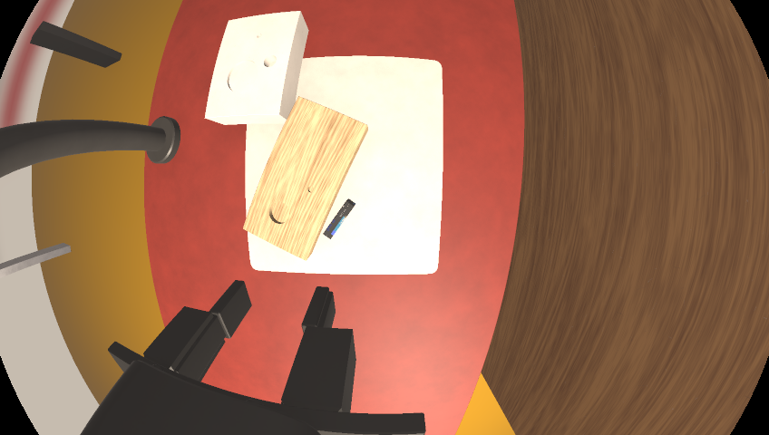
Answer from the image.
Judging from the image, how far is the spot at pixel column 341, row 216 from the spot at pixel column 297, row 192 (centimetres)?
7
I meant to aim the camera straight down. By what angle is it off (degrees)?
9
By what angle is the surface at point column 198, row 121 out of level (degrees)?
0
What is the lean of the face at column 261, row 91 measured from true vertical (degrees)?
90
